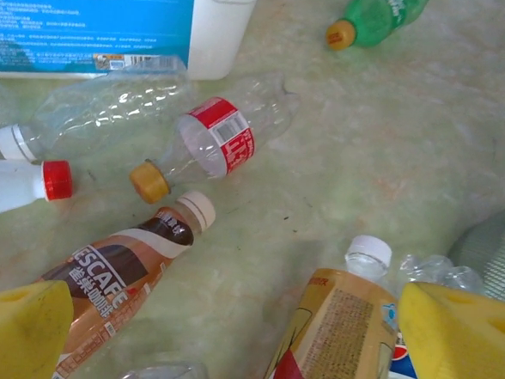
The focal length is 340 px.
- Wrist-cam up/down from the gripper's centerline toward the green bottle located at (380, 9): up
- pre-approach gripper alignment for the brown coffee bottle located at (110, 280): left by 73 millimetres, down by 80 millimetres
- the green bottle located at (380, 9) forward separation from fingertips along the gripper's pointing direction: 347 millimetres
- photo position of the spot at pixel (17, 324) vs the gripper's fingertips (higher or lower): lower
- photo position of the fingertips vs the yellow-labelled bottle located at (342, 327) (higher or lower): higher
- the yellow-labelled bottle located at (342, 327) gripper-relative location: right by 65 millimetres, down by 108 millimetres, forward by 64 millimetres
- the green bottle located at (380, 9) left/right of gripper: right
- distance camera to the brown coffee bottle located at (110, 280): 198 millimetres
